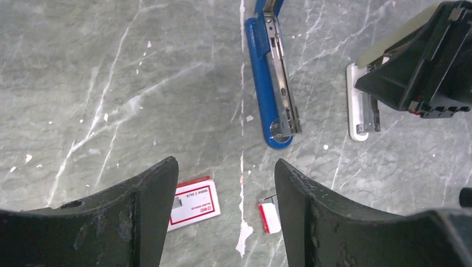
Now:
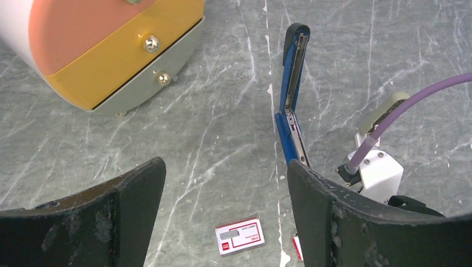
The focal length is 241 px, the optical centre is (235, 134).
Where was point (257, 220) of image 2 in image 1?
[211, 182]
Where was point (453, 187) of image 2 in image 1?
[431, 139]
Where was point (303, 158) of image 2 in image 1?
[284, 90]
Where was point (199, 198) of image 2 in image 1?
[114, 147]
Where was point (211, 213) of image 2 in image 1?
[135, 172]
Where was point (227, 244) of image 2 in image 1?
hidden
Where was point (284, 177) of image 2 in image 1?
[252, 118]
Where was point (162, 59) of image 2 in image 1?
out of view
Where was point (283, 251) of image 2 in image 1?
[243, 222]
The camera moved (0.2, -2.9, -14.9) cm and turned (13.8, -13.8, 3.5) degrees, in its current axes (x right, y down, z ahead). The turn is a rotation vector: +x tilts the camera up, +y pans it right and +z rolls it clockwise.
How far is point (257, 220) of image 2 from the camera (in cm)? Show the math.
Match in image 1: (211, 182)
Lens distortion: small
Corrected for the turn = (211, 182) rotated by (-13.8, 13.8, -3.5) degrees = (275, 247)
Shift in y = 247 - 220 = 27 px
Pixels from centre = 247 - 134 = 113 px
Depth = (focal length * move down - pixels from centre * move ahead) / shift = (241 * (-2.9) - 113 * (-14.9)) / 27 = (-698.9 - (-1683.7)) / 27 = 984.8 / 27 = 36.5 cm
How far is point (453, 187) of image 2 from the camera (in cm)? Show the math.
Match in image 1: (431, 139)
Lens distortion: small
Corrected for the turn = (431, 139) rotated by (-13.8, 13.8, -3.5) degrees = (566, 191)
Shift in x = 566 - 453 = 113 px
Pixels from centre = 566 - 235 = 331 px
Depth = (focal length * move right - pixels from centre * move ahead) / shift = (241 * 0.2 - 331 * (-14.9)) / 113 = (48.2 - (-4931.9)) / 113 = 4980.1 / 113 = 44.1 cm
